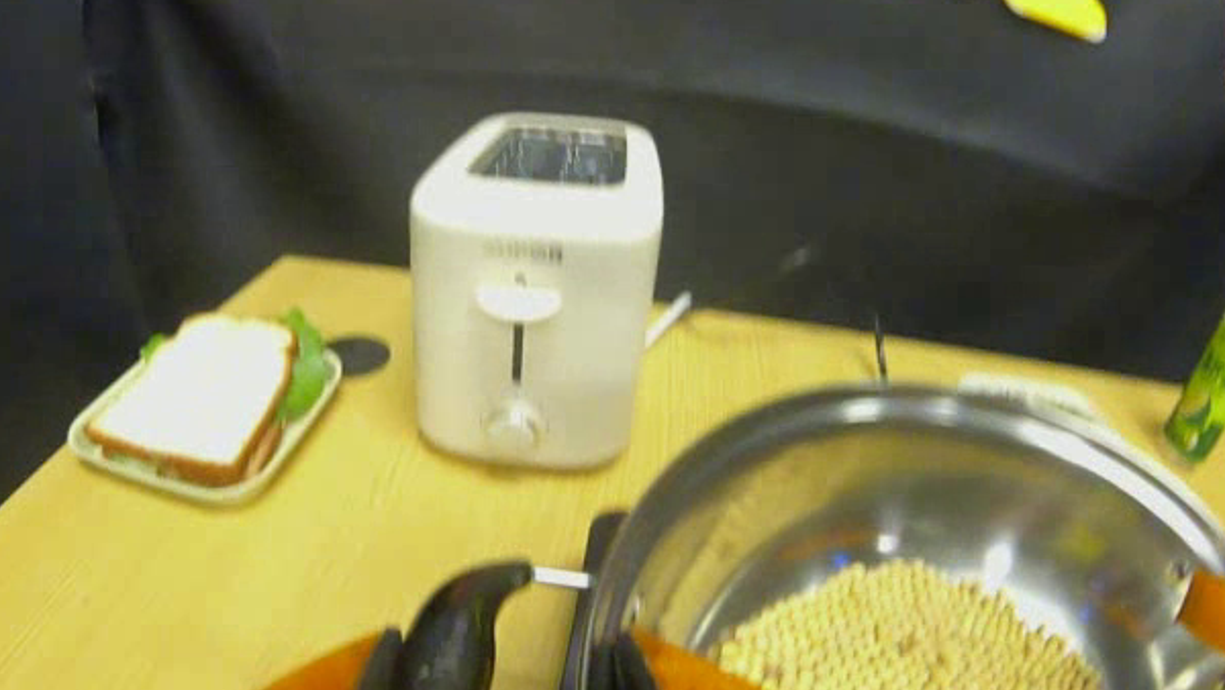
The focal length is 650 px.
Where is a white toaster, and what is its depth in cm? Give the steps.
Pixel: (537, 196)
Opposite edges: (413, 280), (651, 298)
Span in the image = √((651 - 413)² + (298 - 280)²) = 239 px
True span ≈ 10.3 cm
Distance = focal length · true span / span in the image = 650 · 10.3 / 239 = 28.0 cm
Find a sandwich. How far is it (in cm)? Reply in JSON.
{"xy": [192, 415], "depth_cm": 31.5}
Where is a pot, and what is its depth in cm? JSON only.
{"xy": [983, 486], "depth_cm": 20.4}
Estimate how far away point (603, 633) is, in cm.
13.7
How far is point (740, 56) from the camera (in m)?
0.47
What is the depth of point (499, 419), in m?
0.30
